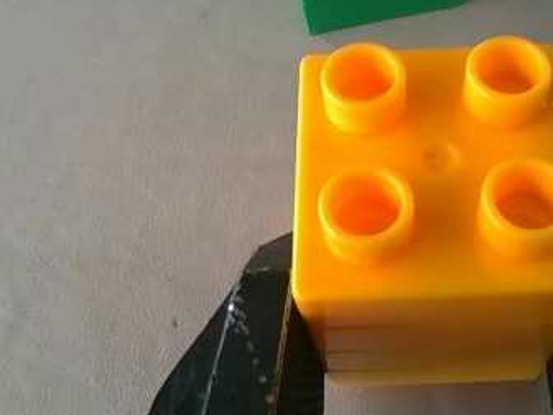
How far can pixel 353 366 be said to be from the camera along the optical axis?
0.087 metres

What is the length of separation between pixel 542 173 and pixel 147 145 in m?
0.084

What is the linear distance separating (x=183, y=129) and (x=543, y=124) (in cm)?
7.6

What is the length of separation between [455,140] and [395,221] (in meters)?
0.012

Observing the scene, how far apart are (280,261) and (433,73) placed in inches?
1.19

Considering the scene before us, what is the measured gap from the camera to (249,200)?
4.80 inches

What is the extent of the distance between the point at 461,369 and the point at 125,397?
0.057 m

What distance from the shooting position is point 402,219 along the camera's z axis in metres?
0.067

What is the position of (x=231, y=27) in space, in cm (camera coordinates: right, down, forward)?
(-0.9, -3.8, 14.1)

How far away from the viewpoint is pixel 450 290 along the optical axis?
0.220 feet

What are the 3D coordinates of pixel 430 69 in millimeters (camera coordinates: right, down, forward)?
(19, -17, 80)

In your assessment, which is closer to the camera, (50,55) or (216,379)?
(216,379)

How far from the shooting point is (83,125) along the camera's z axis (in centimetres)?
13.6

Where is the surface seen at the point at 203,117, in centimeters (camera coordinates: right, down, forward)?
(-1.4, -1.8, 13.2)

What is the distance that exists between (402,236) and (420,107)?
0.061 feet

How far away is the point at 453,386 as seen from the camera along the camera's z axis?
0.092 m

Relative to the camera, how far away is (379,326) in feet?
0.245

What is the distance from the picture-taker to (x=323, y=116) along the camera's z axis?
8.0 cm

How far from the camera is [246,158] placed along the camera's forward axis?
126mm

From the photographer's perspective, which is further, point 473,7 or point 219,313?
point 473,7

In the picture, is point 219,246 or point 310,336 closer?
point 310,336
